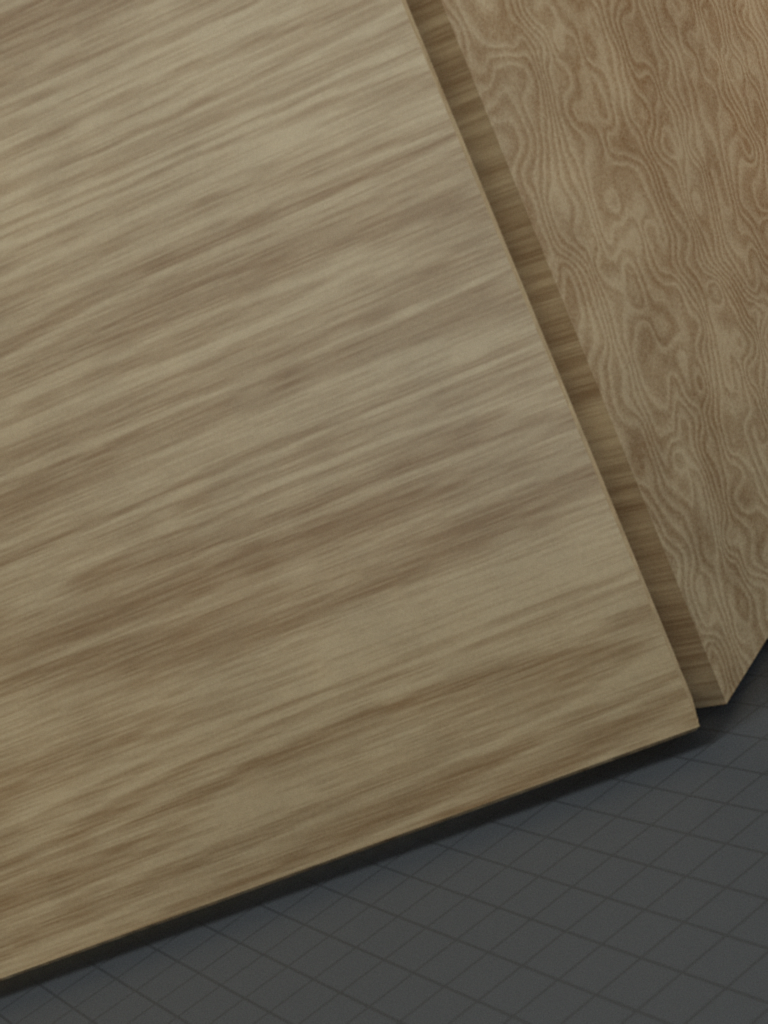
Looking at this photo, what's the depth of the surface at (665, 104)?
About 373 millimetres.

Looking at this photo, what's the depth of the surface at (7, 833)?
About 345 millimetres.

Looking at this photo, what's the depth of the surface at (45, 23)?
About 300 millimetres.

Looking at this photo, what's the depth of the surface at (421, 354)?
About 312 millimetres.

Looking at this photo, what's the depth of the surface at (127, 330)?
About 314 millimetres.

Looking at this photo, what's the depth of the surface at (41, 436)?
About 321 millimetres.

